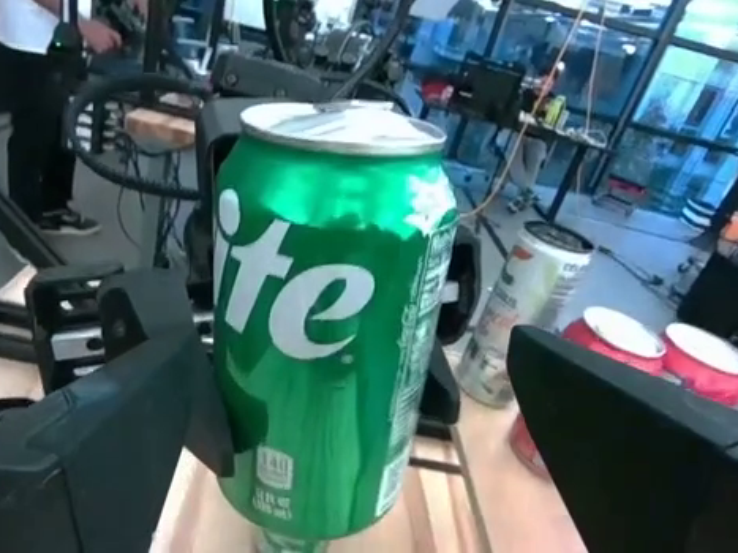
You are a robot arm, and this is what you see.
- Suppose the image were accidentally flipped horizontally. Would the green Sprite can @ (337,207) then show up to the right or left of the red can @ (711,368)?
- right
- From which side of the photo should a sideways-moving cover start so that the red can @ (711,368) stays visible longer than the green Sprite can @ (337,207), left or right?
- left
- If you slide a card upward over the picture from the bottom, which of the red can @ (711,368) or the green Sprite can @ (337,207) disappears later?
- the green Sprite can
